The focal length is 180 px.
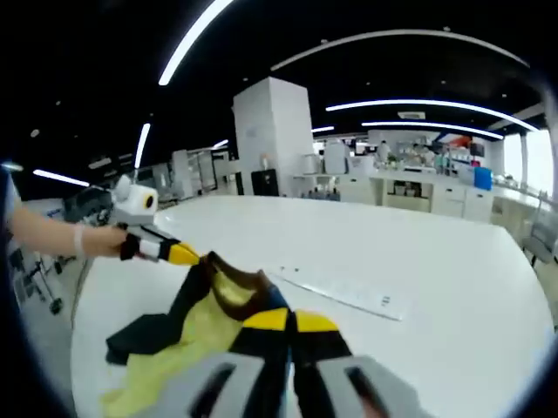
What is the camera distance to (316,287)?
0.335m

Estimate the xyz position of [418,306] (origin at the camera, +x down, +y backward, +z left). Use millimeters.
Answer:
(141, -229, -221)

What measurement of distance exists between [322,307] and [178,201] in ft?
19.080

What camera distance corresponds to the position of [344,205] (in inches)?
33.47

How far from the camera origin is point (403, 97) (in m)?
3.072

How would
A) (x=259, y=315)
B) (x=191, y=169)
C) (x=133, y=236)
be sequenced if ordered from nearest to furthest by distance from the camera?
(x=259, y=315) → (x=133, y=236) → (x=191, y=169)

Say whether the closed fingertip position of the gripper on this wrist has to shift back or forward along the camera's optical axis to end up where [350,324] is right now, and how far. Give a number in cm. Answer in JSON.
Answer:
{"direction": "forward", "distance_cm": 10.9}

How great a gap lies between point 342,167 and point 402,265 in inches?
83.92

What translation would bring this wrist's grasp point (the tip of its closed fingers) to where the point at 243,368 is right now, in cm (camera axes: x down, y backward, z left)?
(-0.3, 7.9, 2.7)

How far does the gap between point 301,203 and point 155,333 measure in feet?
2.923

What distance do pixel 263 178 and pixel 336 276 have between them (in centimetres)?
249.5

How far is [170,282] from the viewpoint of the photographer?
0.379 meters

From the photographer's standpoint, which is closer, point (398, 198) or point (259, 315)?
point (259, 315)

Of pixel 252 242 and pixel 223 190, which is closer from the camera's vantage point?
pixel 252 242

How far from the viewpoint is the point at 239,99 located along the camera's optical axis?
2.824 meters

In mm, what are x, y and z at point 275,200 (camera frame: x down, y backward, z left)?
(-142, -1124, 78)

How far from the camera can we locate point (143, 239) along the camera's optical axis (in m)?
0.209

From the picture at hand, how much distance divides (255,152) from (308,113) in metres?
1.331

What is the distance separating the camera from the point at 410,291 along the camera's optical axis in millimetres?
269

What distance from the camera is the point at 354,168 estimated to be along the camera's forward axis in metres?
2.157

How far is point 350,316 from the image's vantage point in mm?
252

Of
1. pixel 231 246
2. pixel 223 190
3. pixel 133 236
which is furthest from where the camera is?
pixel 223 190

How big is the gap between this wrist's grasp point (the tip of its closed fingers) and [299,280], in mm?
241

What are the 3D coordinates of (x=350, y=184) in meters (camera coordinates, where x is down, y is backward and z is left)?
(-0.500, -2.177, -0.796)

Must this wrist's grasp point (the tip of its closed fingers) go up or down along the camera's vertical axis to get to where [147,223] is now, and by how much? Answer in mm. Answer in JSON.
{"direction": "up", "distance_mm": 56}

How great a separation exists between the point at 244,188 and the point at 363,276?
3271mm

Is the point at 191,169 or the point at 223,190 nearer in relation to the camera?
the point at 191,169
